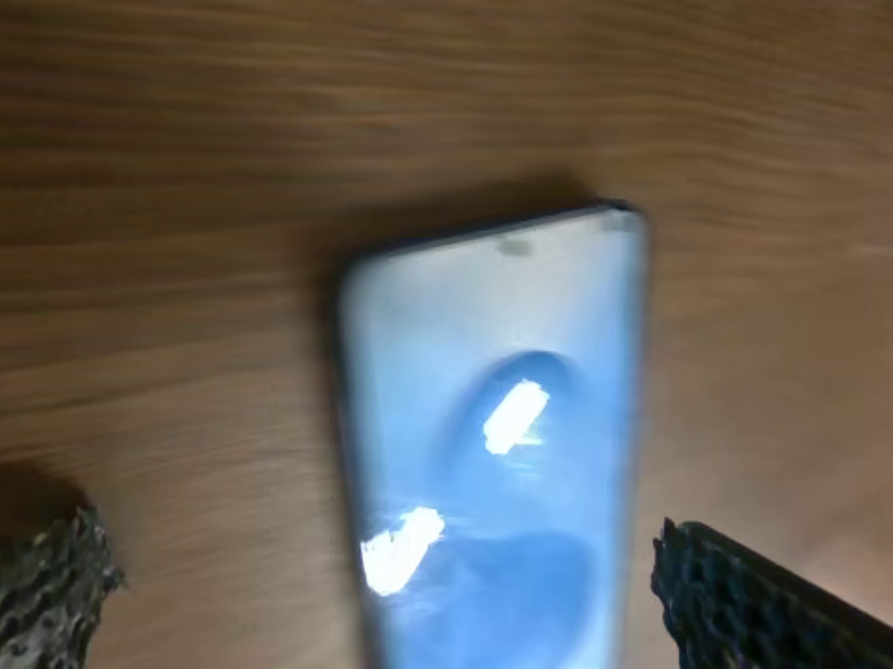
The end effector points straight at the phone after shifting 2.1 centimeters right and 2.2 centimeters up.
